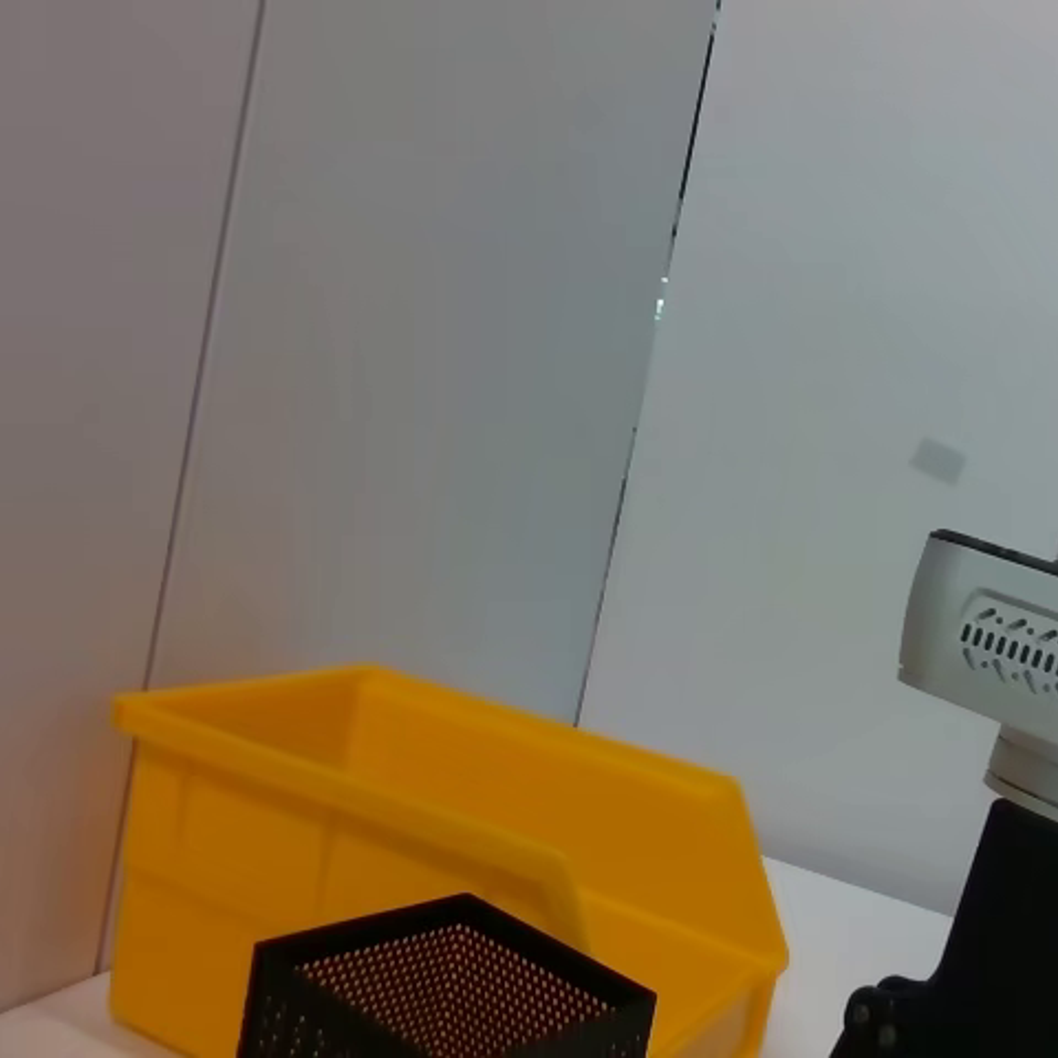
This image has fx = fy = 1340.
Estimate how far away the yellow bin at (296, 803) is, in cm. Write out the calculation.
True span ~ 22.9 cm
Opposite edges: (124, 862), (761, 862)
Span in the image = 761 - 124 = 637 px
Distance from the camera = focal length * true span / span in the image = 1340 * 22.9 / 637 = 48.2 cm
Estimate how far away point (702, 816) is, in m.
0.518
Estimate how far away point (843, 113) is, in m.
0.847
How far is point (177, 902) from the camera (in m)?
0.470
